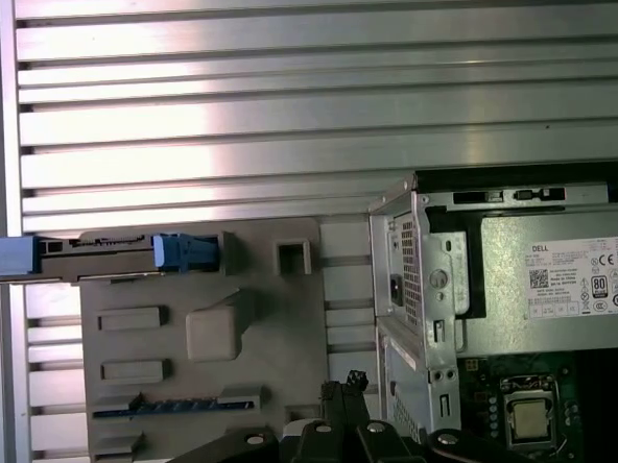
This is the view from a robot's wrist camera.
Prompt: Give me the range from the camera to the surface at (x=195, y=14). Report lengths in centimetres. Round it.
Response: 39 cm

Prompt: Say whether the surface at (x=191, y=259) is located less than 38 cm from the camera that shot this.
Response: Yes

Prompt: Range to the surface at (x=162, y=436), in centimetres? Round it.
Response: 36 cm

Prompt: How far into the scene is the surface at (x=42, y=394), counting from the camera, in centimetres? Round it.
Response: 37 cm

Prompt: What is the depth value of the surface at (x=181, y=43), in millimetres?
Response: 389 mm

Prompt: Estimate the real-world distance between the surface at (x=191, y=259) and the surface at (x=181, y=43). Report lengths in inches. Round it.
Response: 9 in

